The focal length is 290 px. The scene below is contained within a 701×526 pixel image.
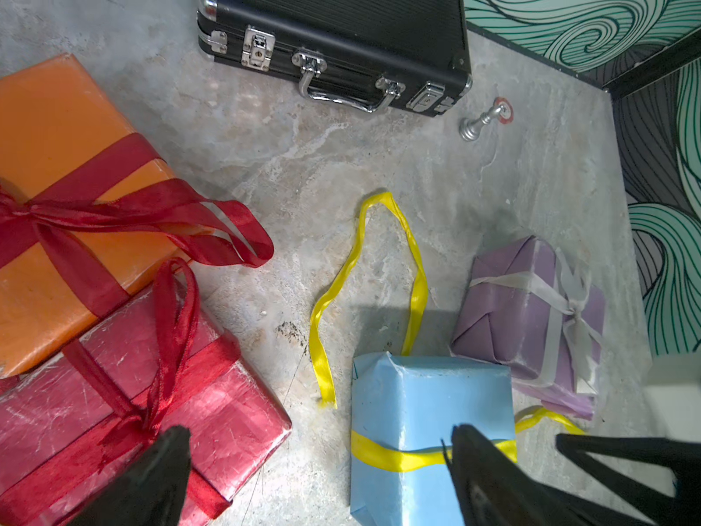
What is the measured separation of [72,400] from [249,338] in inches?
5.25

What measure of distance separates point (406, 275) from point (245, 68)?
0.273m

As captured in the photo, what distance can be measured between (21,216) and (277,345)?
198mm

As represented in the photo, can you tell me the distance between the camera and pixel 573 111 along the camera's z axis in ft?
1.928

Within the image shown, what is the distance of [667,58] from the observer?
0.617 meters

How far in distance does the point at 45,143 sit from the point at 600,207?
74.7 cm

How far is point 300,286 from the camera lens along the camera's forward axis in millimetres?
296

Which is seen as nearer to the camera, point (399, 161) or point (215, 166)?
point (215, 166)

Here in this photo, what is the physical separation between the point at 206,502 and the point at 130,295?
0.126 m

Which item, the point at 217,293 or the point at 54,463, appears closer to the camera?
the point at 54,463

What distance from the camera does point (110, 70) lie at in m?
0.247

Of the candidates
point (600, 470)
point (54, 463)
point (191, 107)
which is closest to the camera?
point (54, 463)

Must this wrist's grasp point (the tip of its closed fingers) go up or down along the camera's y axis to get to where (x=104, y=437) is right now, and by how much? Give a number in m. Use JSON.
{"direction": "down", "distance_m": 0.036}

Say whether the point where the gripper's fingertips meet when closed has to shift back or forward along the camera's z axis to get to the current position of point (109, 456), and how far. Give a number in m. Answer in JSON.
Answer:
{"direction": "forward", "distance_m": 0.041}

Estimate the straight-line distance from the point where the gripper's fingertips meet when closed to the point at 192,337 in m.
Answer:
0.120

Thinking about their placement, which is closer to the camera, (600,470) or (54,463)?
(54,463)

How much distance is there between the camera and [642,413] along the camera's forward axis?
0.523m

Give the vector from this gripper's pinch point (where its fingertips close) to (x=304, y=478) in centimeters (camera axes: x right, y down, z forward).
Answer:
(-3.4, 13.5, 17.3)

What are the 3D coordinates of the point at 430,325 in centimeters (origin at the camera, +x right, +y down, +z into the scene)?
(9.2, 7.1, 36.2)

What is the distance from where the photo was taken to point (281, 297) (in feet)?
0.936

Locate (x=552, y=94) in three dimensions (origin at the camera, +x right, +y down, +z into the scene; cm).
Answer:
(35.1, -27.8, 56.6)

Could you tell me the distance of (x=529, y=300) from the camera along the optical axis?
32.4cm

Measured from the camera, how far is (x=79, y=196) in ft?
0.522

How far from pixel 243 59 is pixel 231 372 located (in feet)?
0.901

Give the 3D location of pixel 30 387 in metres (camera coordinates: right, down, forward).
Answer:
(-0.171, 0.062, 0.137)

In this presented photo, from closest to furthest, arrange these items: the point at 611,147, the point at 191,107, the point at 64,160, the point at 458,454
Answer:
the point at 458,454 < the point at 64,160 < the point at 191,107 < the point at 611,147

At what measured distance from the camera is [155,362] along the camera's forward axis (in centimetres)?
16.6
